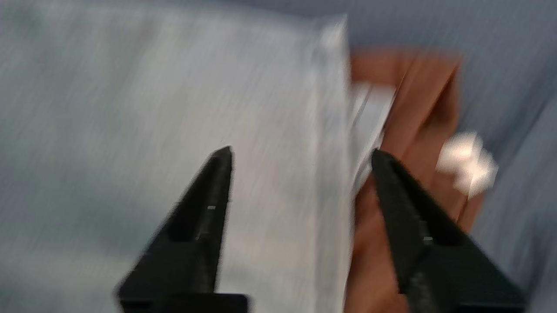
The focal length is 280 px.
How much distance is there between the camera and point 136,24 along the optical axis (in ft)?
0.563

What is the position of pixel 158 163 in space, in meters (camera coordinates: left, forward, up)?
(0.077, 0.175, -0.004)

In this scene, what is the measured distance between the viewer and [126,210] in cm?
18.8

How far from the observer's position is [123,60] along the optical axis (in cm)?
17.2

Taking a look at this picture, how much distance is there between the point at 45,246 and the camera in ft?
0.650

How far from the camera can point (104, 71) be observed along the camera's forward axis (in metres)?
0.174

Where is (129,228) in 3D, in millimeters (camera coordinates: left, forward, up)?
(104, 190, -49)

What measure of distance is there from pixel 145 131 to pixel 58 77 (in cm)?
7.0

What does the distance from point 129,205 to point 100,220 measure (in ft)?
0.090

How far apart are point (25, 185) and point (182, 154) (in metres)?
0.116

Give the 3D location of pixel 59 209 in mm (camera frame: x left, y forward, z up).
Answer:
(156, 195, -36)

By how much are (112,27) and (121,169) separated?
8.9 centimetres

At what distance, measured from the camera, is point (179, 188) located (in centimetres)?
17.8

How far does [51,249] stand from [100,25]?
0.528 ft

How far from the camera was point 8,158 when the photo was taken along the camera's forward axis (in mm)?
183

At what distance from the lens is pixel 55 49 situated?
177 millimetres

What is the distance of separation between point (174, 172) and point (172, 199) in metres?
0.019

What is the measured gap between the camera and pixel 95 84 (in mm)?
176
